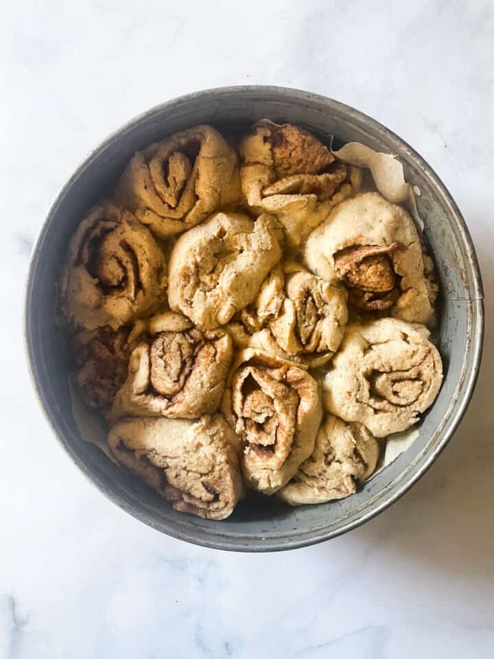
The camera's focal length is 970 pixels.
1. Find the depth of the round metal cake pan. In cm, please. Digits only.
51.1
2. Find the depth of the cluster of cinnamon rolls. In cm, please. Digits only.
51.2
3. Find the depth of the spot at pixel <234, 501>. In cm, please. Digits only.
51.0
